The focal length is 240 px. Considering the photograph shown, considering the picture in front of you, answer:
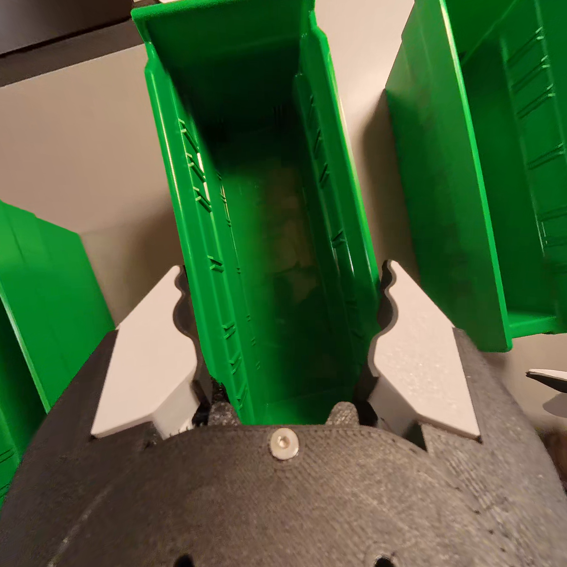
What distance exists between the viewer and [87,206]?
0.851ft

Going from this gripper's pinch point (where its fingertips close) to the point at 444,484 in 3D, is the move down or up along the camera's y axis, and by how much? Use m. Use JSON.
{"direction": "down", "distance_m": 0.054}

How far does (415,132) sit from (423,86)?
1.34 inches

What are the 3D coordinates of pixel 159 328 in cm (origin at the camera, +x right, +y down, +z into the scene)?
(-4.4, 1.6, 8.4)

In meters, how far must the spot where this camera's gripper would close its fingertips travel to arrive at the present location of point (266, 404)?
0.135

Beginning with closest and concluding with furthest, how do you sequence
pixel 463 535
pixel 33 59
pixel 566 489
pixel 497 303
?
pixel 463 535, pixel 497 303, pixel 566 489, pixel 33 59

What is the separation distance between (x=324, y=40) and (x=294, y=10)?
0.027 meters

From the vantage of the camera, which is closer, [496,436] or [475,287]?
[496,436]

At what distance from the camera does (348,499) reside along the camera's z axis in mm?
43

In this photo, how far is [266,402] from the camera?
21.0 cm

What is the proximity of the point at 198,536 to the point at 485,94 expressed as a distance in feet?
1.218

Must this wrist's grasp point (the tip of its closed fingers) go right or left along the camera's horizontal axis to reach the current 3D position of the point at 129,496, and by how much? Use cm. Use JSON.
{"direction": "left", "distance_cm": 2.8}

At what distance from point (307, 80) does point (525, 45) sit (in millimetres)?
199

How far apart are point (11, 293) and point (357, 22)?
413 millimetres

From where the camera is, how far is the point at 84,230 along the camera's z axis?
0.259 m

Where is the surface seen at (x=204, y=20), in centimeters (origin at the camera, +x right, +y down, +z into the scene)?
(-4.5, -14.8, 13.4)

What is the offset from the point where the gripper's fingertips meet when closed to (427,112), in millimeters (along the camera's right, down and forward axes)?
(119, -126, 44)

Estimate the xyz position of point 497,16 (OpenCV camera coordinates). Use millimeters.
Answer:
(190, -236, 211)

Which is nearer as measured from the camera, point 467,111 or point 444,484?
point 444,484

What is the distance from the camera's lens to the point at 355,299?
15.5 centimetres

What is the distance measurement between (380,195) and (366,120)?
0.084 m

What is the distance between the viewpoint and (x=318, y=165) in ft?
0.566

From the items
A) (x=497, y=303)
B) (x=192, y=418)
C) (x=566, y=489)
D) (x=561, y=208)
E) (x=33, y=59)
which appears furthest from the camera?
(x=33, y=59)

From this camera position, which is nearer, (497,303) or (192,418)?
(192,418)

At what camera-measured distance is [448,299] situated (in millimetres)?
213

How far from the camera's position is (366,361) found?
74mm

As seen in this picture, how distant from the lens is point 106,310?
0.832ft
